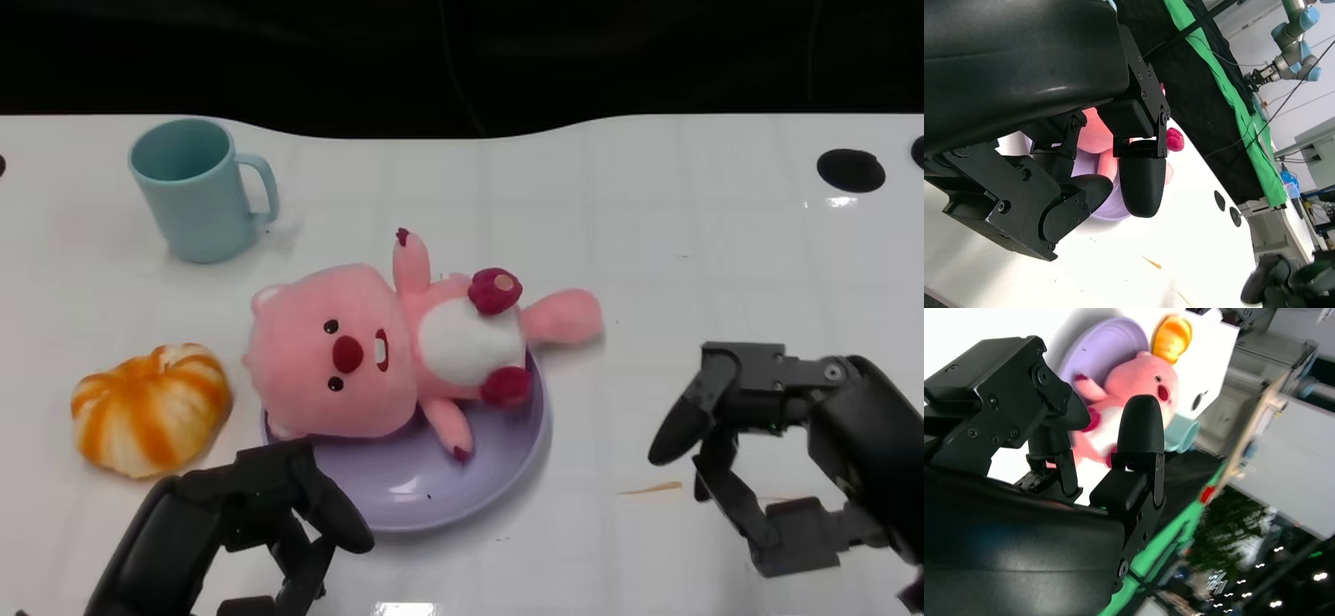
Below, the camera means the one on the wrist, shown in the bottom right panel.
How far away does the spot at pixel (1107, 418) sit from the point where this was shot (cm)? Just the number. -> 31.1
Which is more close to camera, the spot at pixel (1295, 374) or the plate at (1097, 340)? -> plate at (1097, 340)
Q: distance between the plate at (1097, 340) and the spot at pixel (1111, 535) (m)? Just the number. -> 0.301
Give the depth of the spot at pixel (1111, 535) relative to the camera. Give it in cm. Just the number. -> 8.8
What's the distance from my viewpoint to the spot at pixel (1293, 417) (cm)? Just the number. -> 191.5
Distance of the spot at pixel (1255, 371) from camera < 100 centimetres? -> Nope
